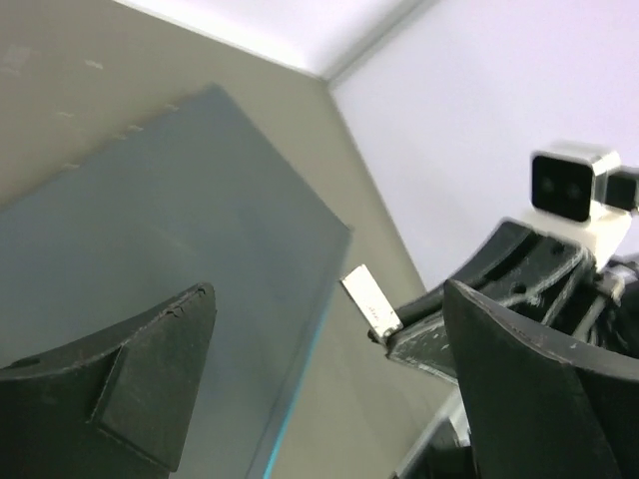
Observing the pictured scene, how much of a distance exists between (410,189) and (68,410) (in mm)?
810

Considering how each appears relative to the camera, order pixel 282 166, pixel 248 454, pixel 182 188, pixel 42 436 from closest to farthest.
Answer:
pixel 42 436 < pixel 248 454 < pixel 182 188 < pixel 282 166

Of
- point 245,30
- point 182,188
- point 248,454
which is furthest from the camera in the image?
point 245,30

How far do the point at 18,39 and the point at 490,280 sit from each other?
480mm

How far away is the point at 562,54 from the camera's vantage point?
0.657 m

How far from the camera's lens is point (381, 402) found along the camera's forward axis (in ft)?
1.803

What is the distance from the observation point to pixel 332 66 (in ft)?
2.942

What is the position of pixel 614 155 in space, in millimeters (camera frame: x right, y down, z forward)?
(166, -49, 220)

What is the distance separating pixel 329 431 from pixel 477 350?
39.5cm

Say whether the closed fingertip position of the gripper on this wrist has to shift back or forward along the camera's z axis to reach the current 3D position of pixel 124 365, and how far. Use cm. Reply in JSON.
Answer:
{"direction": "back", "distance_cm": 6.4}

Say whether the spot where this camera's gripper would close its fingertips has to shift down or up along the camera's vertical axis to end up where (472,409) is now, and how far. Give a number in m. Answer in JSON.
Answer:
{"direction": "down", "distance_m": 0.032}

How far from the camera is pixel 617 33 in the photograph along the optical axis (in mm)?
613

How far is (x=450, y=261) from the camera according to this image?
800 mm

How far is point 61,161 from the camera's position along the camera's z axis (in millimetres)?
357

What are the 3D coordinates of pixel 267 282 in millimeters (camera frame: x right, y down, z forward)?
(-63, 47, 426)

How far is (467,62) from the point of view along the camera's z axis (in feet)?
2.441

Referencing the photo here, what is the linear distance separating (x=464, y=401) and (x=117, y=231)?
301 millimetres

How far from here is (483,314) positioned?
4.24 inches

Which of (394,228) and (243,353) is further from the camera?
(394,228)

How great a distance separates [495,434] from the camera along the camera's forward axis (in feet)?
0.330

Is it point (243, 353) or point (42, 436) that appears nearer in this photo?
point (42, 436)

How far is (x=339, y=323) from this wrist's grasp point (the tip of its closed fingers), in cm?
42.0

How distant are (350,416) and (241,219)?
28.3 centimetres

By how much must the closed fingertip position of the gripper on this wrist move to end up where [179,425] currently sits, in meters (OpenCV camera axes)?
(-0.044, 0.036, -0.035)

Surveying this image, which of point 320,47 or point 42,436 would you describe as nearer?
point 42,436

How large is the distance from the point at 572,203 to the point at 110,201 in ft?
1.135

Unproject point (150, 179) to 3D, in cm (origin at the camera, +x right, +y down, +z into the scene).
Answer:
(-16.6, -5.8, 37.1)
